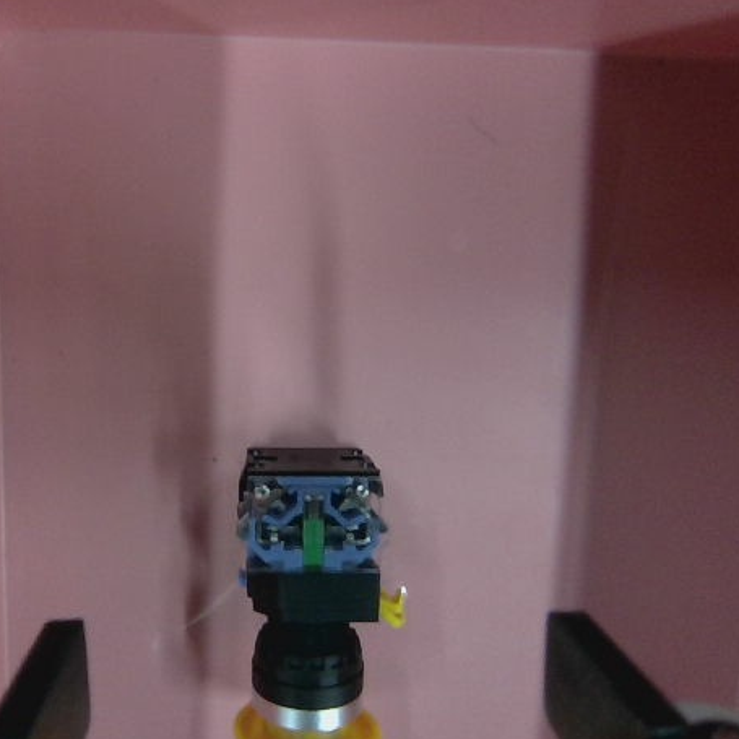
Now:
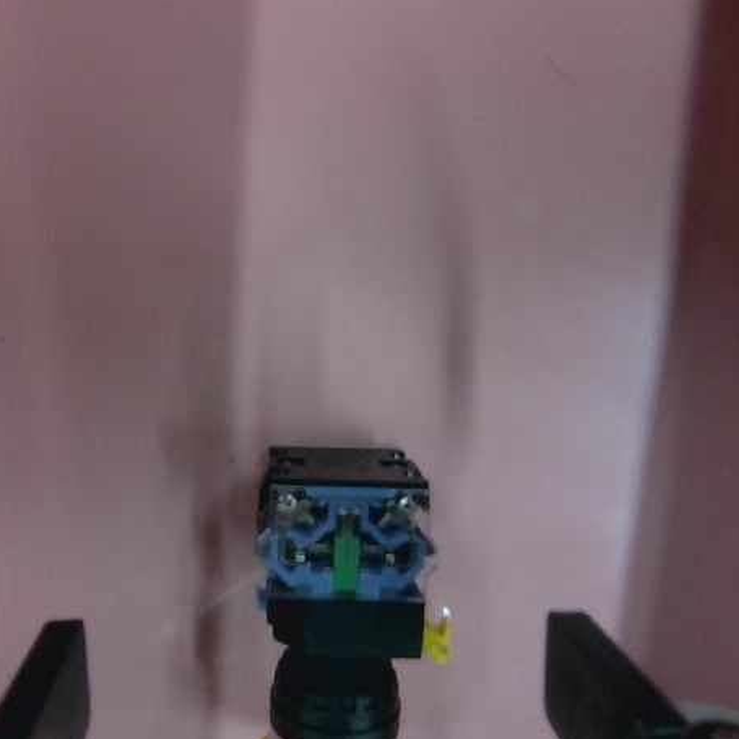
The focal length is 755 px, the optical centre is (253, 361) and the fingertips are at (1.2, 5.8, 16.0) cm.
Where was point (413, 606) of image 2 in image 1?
[370, 576]
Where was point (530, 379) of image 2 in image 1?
[466, 385]
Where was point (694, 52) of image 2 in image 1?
[591, 114]
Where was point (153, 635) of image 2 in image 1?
[148, 616]
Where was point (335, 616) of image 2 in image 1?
[304, 587]
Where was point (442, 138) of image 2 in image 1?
[385, 187]
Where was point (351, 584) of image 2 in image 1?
[317, 559]
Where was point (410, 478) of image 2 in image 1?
[365, 468]
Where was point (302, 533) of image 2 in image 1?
[275, 517]
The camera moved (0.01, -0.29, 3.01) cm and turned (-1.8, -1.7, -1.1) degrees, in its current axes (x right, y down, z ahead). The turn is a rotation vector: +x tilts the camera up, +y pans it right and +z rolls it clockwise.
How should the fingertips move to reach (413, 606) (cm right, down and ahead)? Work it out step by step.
Match in image 1: (370, 576)
Lens distortion: small
Without the rotation = (370, 576) rotated by (1.8, 1.7, 1.1) degrees = (388, 554)
Disparity in y = 554 - 606 = -52 px
Pixels from centre = 554 - 361 = 193 px
Depth = (focal length × move down - pixels from centre × move ahead) / disparity = (755 × (-0.29) - 193 × 3.01) / (-52) = (-218.95 - 580.93) / (-52) = -799.88 / (-52) = 15.4 cm
Right of the camera = (x - centre x) × depth / focal length = (413 - 253) × 15.4 / 755 = 3.3 cm
Down from the camera = (y - centre y) × depth / focal length = (606 - 361) × 15.4 / 755 = 5.0 cm
Offset = (right, down, depth) - fingertips = (3.3, 5.0, 15.4) - (1.2, 5.8, 16.0) = (2.1, -0.8, -0.6) cm
Between the fingers? maybe
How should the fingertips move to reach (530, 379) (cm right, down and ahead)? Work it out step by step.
Match in image 1: (466, 385)
Lens distortion: small
Without the rotation = (466, 385) rotated by (1.8, 1.7, 1.1) degrees = (490, 366)
Disparity in x = 490 - 530 = -40 px
Pixels from centre = 490 - 253 = 237 px
Depth = (focal length × move right - pixels from centre × move ahead) / disparity = (755 × 0.01 - 237 × 3.01) / (-40) = (7.55 - 713.37) / (-40) = -705.82 / (-40) = 17.6 cm
Right of the camera = (x - centre x) × depth / focal length = (530 - 253) × 17.6 / 755 = 6.5 cm
Down from the camera = (y - centre y) × depth / focal length = (379 - 361) × 17.6 / 755 = 0.4 cm
Offset = (right, down, depth) - fingertips = (6.5, 0.4, 17.6) - (1.2, 5.8, 16.0) = (5.3, -5.4, 1.6) cm
Between the fingers? no
